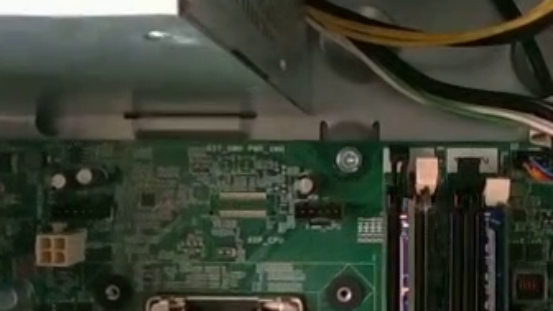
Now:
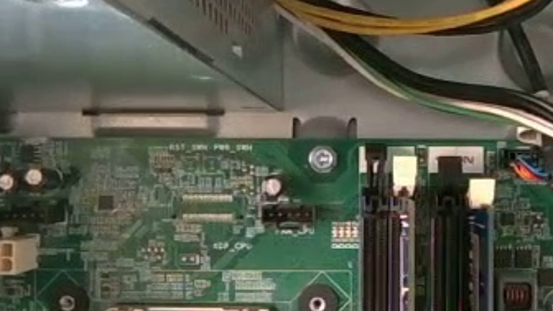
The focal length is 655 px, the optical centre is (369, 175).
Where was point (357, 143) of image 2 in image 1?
[381, 145]
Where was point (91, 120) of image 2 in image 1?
[132, 124]
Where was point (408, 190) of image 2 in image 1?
[430, 189]
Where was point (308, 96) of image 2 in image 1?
[333, 99]
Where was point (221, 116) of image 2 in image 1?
[253, 119]
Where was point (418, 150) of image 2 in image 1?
[438, 152]
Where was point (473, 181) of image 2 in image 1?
[489, 181]
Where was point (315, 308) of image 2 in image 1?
[342, 297]
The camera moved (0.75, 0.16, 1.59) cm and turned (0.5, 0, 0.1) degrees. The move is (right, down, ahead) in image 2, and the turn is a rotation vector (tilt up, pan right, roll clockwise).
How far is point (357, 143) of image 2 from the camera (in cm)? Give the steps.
Same point in image 1: (381, 145)
Lens distortion: small
Without the rotation = (381, 145) rotated by (-0.5, 0, -0.1) degrees = (381, 151)
Parallax in x = 381 − 357 = 24 px
Pixels from centre = 381 − 369 = 12 px
Depth = (focal length × move right − pixels from centre × move ahead) ÷ parallax = (655 × 0.75 − 12 × 1.59) ÷ 24 = (491.25 − 19.08) ÷ 24 = 472.17 ÷ 24 = 19.7 cm
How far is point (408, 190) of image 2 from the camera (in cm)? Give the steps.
Same point in image 1: (430, 189)
Lens distortion: small
Without the rotation = (430, 189) rotated by (-0.5, 0, -0.1) degrees = (430, 195)
Parallax in x = 430 − 408 = 22 px
Pixels from centre = 430 − 369 = 61 px
Depth = (focal length × move right − pixels from centre × move ahead) ÷ parallax = (655 × 0.75 − 61 × 1.59) ÷ 22 = (491.25 − 96.99) ÷ 22 = 394.26 ÷ 22 = 17.9 cm
